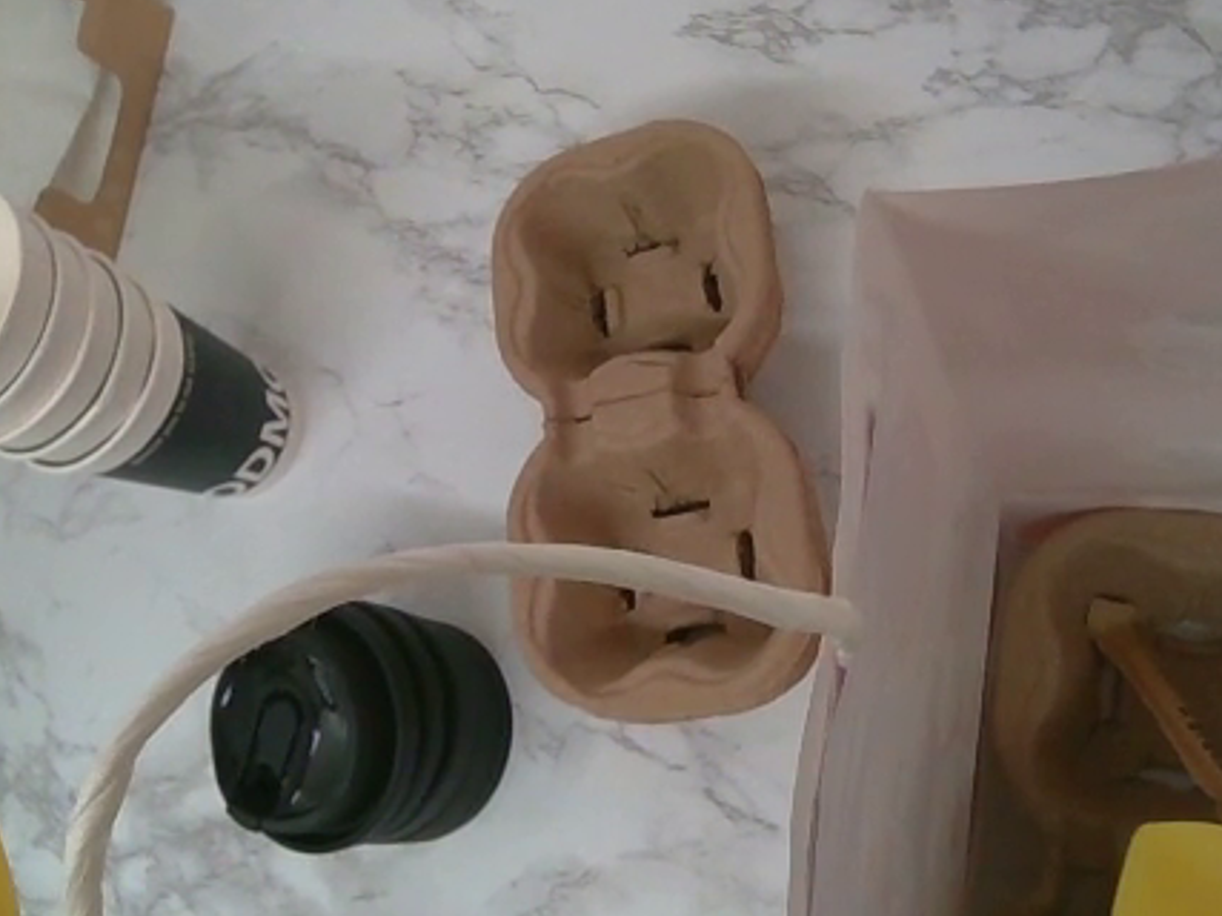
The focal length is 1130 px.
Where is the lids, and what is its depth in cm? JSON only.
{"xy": [362, 731], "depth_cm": 37.4}
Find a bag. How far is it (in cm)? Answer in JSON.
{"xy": [902, 462], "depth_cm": 18.8}
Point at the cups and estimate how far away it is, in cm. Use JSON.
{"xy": [47, 356], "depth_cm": 38.7}
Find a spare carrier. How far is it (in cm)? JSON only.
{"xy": [645, 433], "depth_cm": 38.9}
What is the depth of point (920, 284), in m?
0.187
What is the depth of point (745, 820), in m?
0.402
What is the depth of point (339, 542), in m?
0.512
